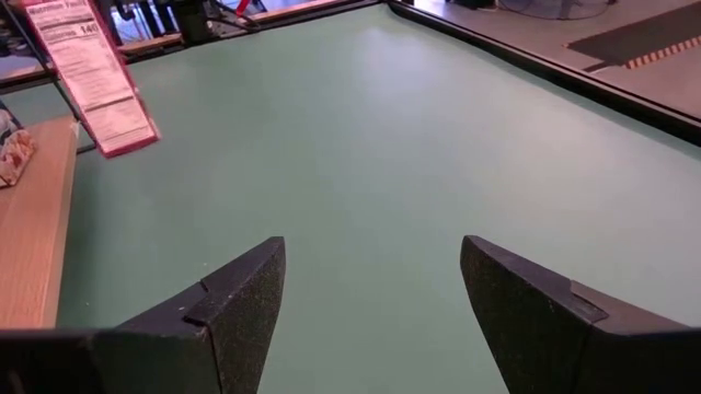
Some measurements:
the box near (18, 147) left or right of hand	left
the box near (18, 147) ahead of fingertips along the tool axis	9.1 inches
